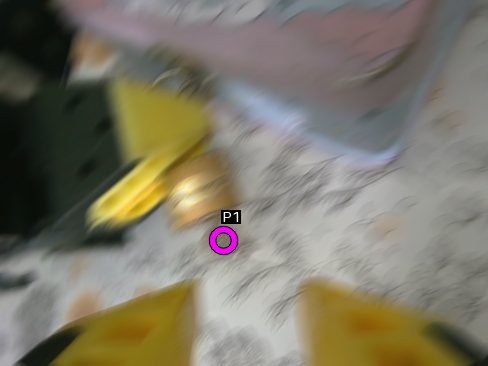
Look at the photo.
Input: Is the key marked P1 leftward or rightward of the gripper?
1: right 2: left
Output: 2
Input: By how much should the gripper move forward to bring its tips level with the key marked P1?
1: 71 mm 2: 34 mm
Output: 1
